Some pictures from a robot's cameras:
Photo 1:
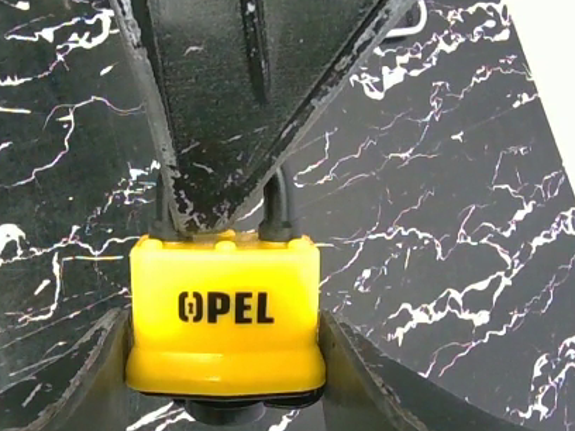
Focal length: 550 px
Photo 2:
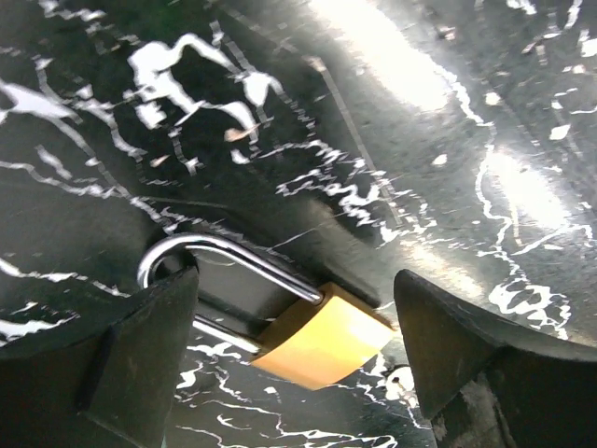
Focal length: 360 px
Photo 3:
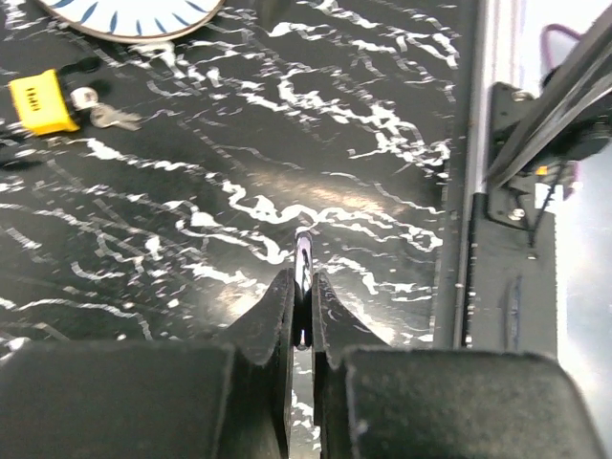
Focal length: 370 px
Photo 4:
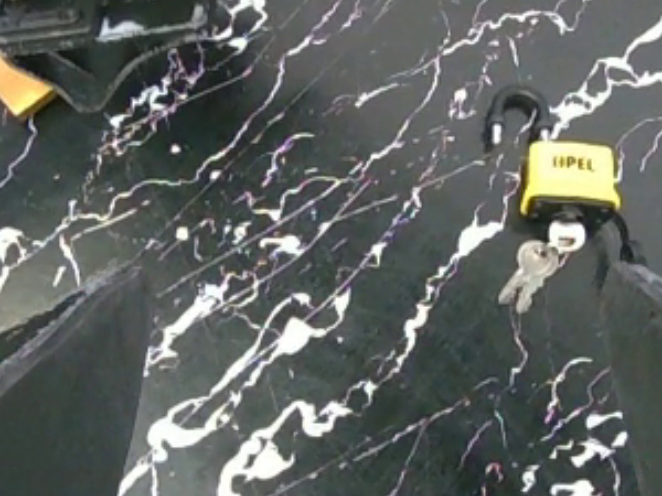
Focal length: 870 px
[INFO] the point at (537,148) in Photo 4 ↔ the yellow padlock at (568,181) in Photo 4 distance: 2.6 centimetres
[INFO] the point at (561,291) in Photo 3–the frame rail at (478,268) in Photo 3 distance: 11.9 centimetres
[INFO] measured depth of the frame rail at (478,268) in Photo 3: 42.1 centimetres
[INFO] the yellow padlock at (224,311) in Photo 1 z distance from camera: 12.5 centimetres
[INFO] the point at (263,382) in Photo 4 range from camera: 43.9 centimetres
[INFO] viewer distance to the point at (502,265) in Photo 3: 43.0 centimetres
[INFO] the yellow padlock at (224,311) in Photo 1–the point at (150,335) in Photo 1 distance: 1.8 centimetres
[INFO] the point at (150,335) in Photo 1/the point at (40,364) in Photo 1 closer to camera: the point at (150,335) in Photo 1
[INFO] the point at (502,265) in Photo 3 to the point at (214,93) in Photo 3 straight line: 37.4 centimetres
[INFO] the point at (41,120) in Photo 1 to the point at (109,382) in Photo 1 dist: 26.2 centimetres
